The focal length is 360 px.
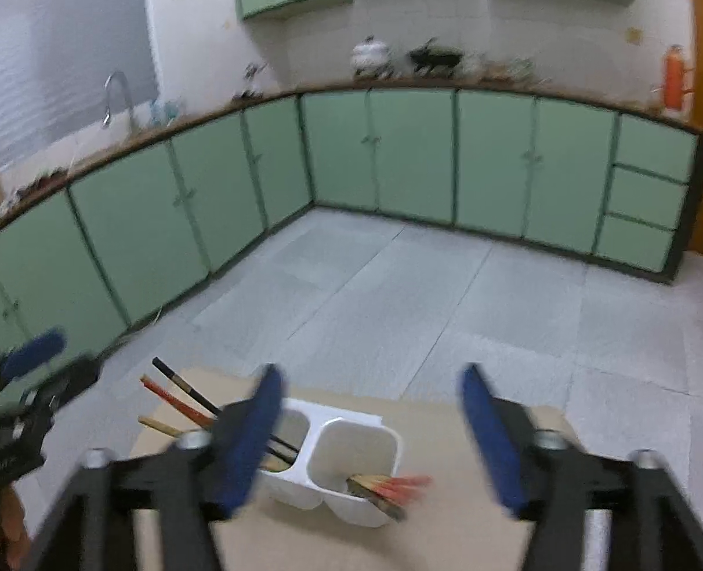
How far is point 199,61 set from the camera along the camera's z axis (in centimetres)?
177.2

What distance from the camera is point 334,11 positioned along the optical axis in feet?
6.291

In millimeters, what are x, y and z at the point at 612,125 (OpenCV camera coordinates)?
(1050, -657, 1049)

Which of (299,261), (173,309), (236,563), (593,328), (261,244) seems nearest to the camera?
(236,563)

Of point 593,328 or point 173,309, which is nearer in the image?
point 593,328

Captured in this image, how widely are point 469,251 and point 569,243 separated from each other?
507 mm

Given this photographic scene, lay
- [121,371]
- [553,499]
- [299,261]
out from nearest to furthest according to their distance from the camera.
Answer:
[553,499] → [121,371] → [299,261]

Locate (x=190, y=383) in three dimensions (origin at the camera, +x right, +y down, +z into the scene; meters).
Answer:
(-0.256, 0.154, 0.509)

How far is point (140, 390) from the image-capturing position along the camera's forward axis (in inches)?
45.55

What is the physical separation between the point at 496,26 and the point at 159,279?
217.6 centimetres

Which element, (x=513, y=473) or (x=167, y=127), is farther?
(x=167, y=127)

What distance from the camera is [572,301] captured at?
4.164ft

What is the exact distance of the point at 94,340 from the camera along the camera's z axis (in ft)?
4.071

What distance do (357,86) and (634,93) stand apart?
1.511 m

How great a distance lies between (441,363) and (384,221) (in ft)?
3.544

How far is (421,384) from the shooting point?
3.542 feet

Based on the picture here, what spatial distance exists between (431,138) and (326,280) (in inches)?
33.22

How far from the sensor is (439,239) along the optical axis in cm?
178.7

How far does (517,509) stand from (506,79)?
5.731 ft

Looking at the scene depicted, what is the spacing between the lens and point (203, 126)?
1.429 metres

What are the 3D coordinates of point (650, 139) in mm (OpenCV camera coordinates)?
(1199, -599, 967)

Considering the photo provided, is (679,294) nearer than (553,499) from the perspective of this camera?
No

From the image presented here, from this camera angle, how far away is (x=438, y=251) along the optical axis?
5.527ft
